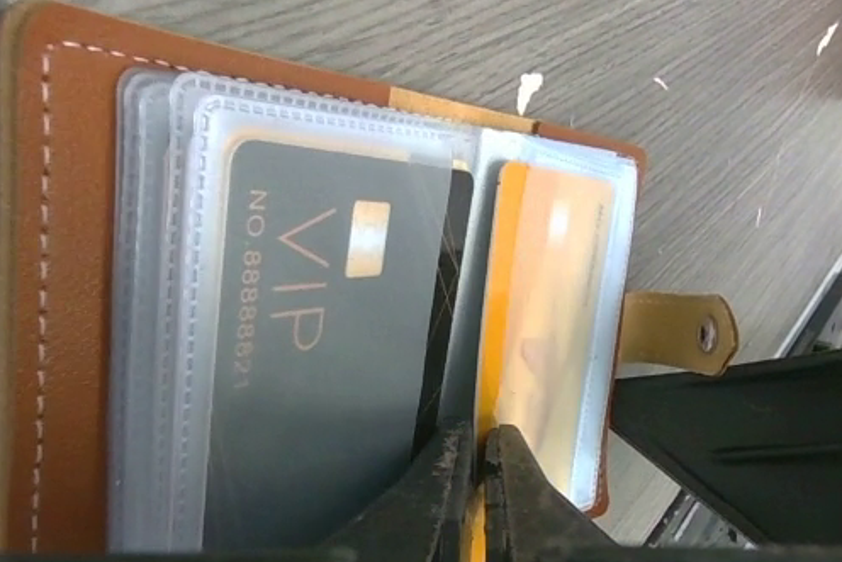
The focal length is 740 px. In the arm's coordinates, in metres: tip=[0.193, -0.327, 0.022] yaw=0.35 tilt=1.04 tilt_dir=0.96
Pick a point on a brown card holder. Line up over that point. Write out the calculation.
Brown card holder: pixel (68, 50)
Where the gripper would land: (435, 423)
Offset right in the picture ≈ -0.065 m
Offset up in the picture ≈ 0.072 m
Picture right, in the arm's axes = (cos(yaw), sin(yaw)) = (cos(0.35), sin(0.35)) = (0.939, 0.343)
Picture up, in the arm's axes = (-sin(yaw), cos(yaw)) = (-0.343, 0.939)
Move = offset right × picture right + offset up × picture up = -0.065 × (0.939, 0.343) + 0.072 × (-0.343, 0.939) = (-0.086, 0.045) m
Goal = tip + move = (0.193, -0.327) + (-0.086, 0.045) = (0.107, -0.282) m
Length of the move = √((-0.086)² + 0.045²) = 0.097 m
Already lined up (within 0.02 m)? 0.097 ≥ 0.02, so no
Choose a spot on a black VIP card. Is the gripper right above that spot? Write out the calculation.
Black VIP card: pixel (343, 241)
Where the gripper would land: (435, 423)
Offset right in the picture ≈ -0.034 m
Offset up in the picture ≈ 0.046 m
Picture right, in the arm's axes = (cos(yaw), sin(yaw)) = (cos(0.35), sin(0.35)) = (0.939, 0.343)
Picture up, in the arm's axes = (-sin(yaw), cos(yaw)) = (-0.343, 0.939)
Move = offset right × picture right + offset up × picture up = -0.034 × (0.939, 0.343) + 0.046 × (-0.343, 0.939) = (-0.048, 0.032) m
Goal = tip + move = (0.193, -0.327) + (-0.048, 0.032) = (0.145, -0.295) m
Length of the move = √((-0.048)² + 0.032²) = 0.058 m
Lined up (within 0.02 m)? 0.058 ≥ 0.02, so no
